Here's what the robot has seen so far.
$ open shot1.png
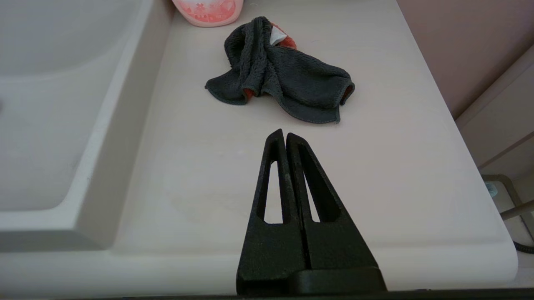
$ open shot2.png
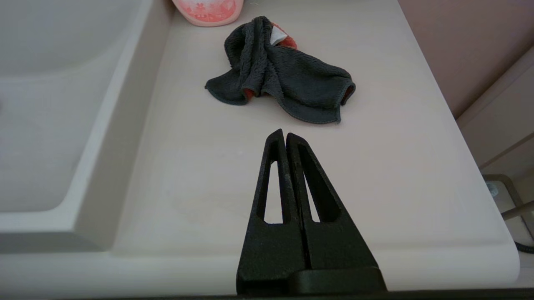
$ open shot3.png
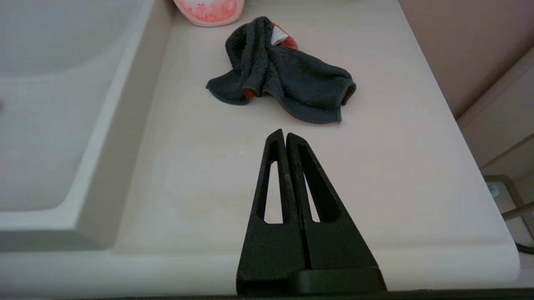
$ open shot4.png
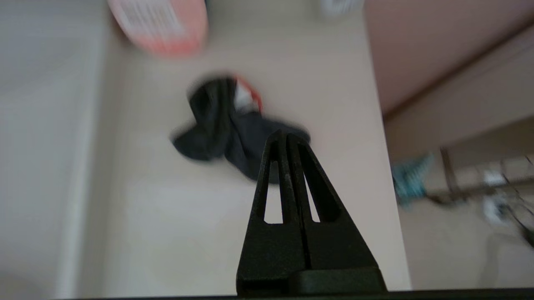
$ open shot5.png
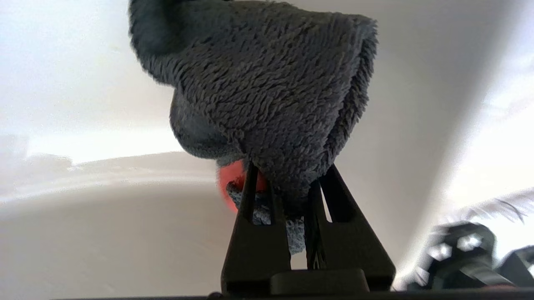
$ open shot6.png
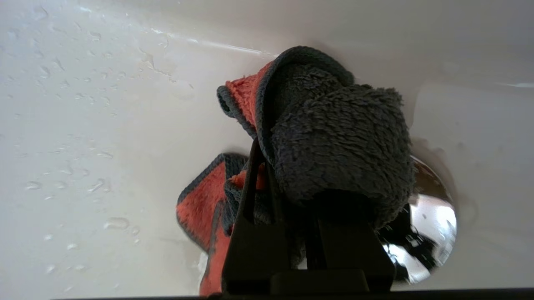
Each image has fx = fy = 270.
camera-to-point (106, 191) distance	176 millimetres
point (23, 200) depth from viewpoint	184 millimetres
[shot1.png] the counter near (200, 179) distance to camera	287 millimetres
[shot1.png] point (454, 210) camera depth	266 millimetres
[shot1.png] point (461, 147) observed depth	303 millimetres
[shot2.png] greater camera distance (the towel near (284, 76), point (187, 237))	the towel near (284, 76)
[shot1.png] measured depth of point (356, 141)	309 millimetres
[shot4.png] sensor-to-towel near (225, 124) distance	324 millimetres
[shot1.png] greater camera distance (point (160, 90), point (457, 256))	point (160, 90)
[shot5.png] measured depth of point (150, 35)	98 millimetres
